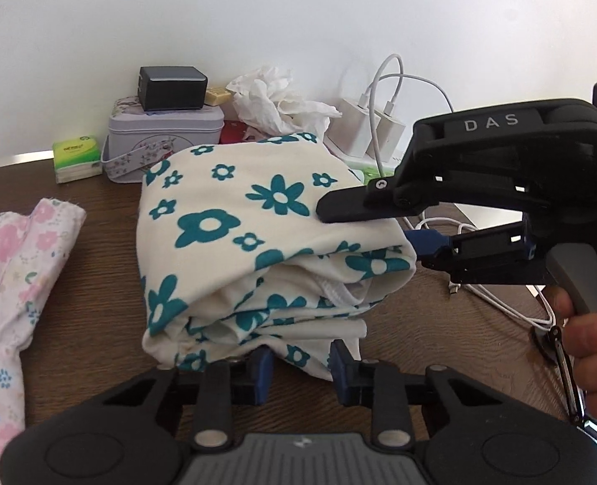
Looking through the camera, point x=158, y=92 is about 22.1 centimetres away.
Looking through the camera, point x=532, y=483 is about 3.2 centimetres away.
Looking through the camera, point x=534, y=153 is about 8.3 centimetres away.
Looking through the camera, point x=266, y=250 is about 12.2 centimetres away.
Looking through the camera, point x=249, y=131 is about 29.0 centimetres away.
